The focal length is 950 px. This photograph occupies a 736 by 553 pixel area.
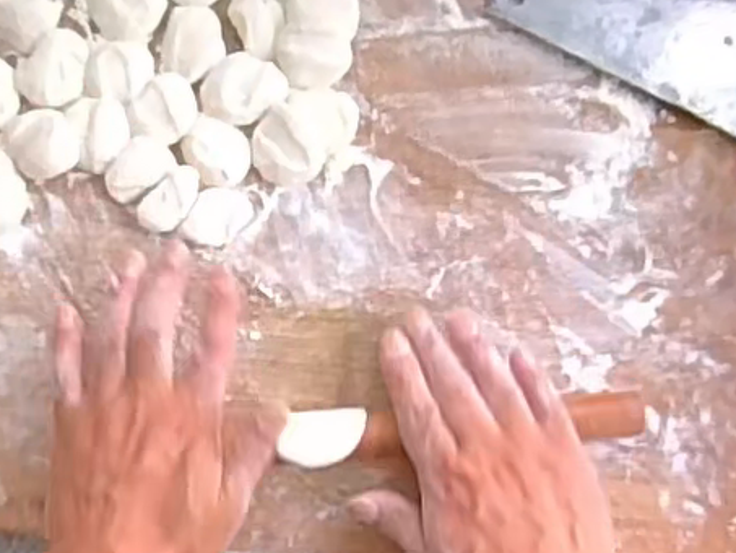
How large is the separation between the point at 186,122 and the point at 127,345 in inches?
5.17

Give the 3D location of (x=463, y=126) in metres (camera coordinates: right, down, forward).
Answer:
(0.052, -0.083, 0.550)

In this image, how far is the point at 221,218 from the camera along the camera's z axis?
521mm

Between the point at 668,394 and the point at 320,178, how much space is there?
0.760 feet

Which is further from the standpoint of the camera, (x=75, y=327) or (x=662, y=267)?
(x=662, y=267)

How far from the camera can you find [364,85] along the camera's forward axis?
544mm

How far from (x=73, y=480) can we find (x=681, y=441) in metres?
0.335

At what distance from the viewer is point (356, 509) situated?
495 mm

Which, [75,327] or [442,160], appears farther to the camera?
[442,160]

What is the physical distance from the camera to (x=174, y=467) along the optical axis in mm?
447

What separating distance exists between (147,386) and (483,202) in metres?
0.215

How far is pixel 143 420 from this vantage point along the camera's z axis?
46.0 cm

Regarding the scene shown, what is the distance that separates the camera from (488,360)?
1.647 feet

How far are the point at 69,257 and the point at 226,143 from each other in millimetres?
107

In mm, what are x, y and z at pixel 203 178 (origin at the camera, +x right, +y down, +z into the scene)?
(-91, -52, 516)

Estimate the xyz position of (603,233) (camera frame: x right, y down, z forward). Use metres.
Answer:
(0.131, -0.023, 0.554)

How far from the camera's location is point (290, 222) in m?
0.532

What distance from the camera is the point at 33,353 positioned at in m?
0.507

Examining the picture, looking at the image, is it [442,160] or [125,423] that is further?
[442,160]

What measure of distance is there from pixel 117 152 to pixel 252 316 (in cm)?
11.5

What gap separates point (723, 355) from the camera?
0.555 metres
